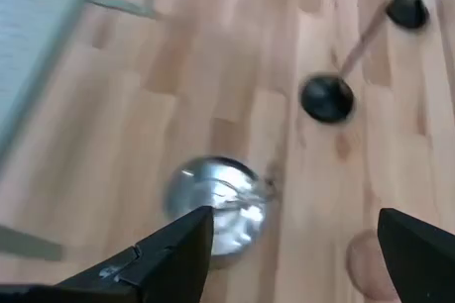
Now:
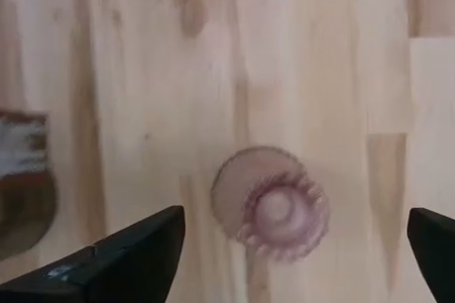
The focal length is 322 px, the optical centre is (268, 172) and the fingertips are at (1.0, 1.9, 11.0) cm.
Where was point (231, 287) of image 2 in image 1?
out of view
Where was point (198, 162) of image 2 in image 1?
[339, 234]
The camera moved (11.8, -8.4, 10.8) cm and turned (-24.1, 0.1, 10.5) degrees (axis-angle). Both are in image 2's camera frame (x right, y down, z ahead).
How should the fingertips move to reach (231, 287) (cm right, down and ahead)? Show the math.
Match in image 1: out of view, so can't triangulate
Depth ≈ 22.2 cm
Right of the camera = (x - centre x) × depth / focal length = (231 - 268) × 22.2 / 322 = -2.6 cm
Down from the camera = (y - centre y) × depth / focal length = (287 - 172) × 22.2 / 322 = 7.9 cm
From the fingertips = (right, down, depth) - fingertips = (-2.6, 7.9, 22.2) - (1.0, 1.9, 11.0) = (-3.6, 6.0, 11.2) cm
Between the fingers? no
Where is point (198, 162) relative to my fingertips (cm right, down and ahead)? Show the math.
Match in image 1: (339, 234)
Lens distortion: small
With the camera's turn undone = (339, 234) rotated by (24.1, -0.1, -10.5) degrees = (337, 83)
Disparity in x = 337 - 198 = 139 px
Pixels from centre = 337 - 268 = 69 px
Depth = (focal length × move right - pixels from centre × move ahead) / disparity = (322 × 11.8 - 69 × 10.8) / 139 = (3799.6 - 745.2) / 139 = 3054.4 / 139 = 22.0 cm
Right of the camera = (x - centre x) × depth / focal length = (198 - 268) × 22.0 / 322 = -4.8 cm
Down from the camera = (y - centre y) × depth / focal length = (162 - 172) × 22.0 / 322 = -0.7 cm
From the fingertips = (right, down, depth) - fingertips = (-4.8, -0.7, 22.0) - (1.0, 1.9, 11.0) = (-5.8, -2.6, 11.0) cm
Between the fingers? no
